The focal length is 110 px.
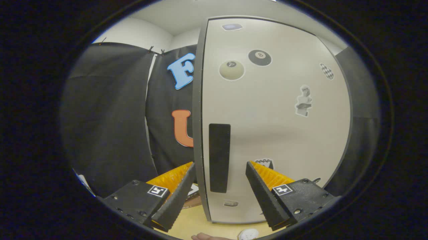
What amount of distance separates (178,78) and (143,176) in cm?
120.5

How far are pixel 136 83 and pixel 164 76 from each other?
1.021ft

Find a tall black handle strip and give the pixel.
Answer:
(219, 157)

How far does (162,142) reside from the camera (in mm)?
952

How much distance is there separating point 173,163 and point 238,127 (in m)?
1.02

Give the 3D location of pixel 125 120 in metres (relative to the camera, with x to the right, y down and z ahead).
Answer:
(-0.824, -0.006, 0.705)

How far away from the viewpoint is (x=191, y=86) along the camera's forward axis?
88.5 cm

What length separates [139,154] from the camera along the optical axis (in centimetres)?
80.3

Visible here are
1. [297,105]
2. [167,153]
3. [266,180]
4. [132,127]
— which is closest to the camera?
[266,180]

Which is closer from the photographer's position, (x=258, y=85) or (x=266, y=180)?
(x=266, y=180)

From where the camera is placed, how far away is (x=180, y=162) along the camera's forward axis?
0.93 metres

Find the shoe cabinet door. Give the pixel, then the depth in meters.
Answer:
(277, 133), 0.169 meters

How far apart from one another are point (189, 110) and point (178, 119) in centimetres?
14.3

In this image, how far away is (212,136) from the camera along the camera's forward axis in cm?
20.0

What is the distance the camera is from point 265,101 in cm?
17.2

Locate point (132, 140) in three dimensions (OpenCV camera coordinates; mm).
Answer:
(-794, 202, 755)

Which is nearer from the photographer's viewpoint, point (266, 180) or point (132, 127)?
point (266, 180)

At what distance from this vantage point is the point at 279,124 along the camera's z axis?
0.548 feet

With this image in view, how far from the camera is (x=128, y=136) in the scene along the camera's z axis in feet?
2.37
